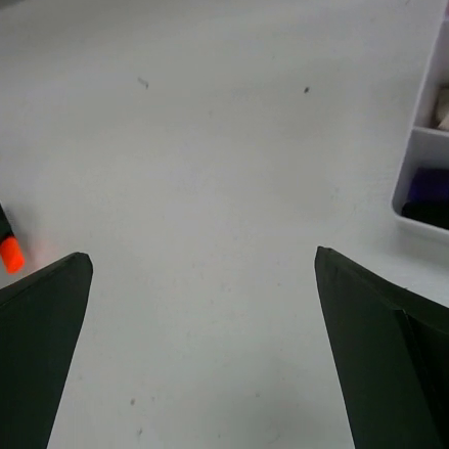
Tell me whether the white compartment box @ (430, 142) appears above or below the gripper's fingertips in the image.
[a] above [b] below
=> [a]
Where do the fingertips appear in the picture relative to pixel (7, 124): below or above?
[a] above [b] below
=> [b]
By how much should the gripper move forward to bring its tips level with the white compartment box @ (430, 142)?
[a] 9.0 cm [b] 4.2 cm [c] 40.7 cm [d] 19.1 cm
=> [a]
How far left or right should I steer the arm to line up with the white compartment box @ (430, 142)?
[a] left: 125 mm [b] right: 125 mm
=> [b]
